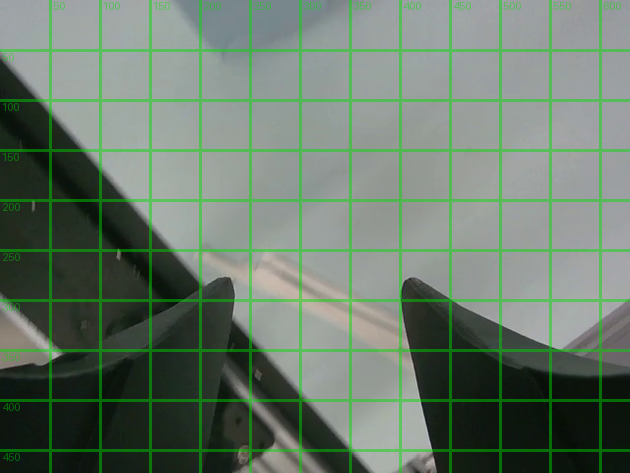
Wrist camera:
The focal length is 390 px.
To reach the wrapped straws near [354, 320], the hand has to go right.
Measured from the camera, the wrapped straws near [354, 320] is 16 inches away.
